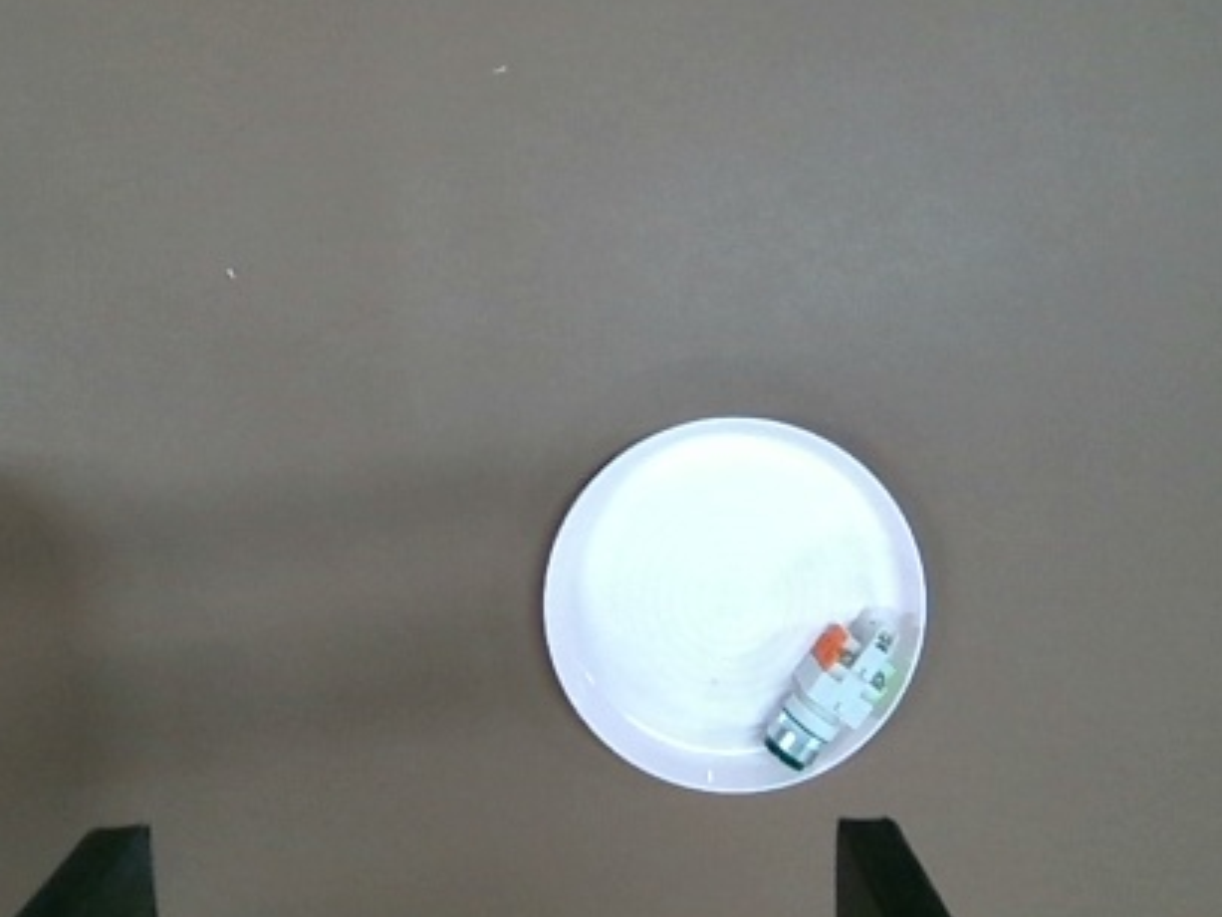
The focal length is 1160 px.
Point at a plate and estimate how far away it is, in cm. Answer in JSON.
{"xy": [733, 536], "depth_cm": 57.0}
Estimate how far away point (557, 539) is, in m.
0.569
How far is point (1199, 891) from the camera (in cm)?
57.5
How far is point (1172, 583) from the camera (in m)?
0.567
